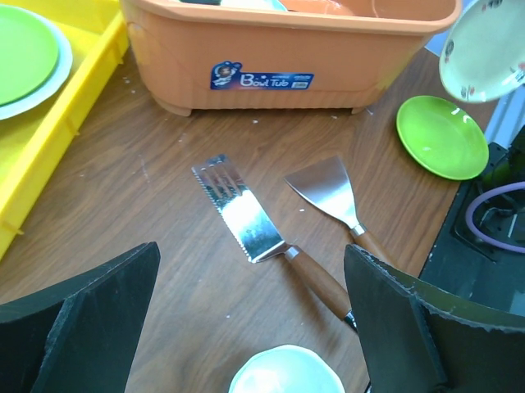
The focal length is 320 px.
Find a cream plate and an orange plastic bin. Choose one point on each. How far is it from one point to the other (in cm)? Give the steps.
Cream plate: pixel (287, 368), depth ≈ 21.6 cm
Orange plastic bin: pixel (330, 53), depth ≈ 33.9 cm
Difference in the image plane ≈ 27.6 cm
Depth difference = 33.9 - 21.6 = 12.3 cm
Straight-line distance = √(difference in the image plane² + depth difference²) = √(27.6² + 12.3²) = 30.2 cm
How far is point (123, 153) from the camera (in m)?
0.38
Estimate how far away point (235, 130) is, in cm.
42.4
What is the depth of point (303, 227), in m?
0.38
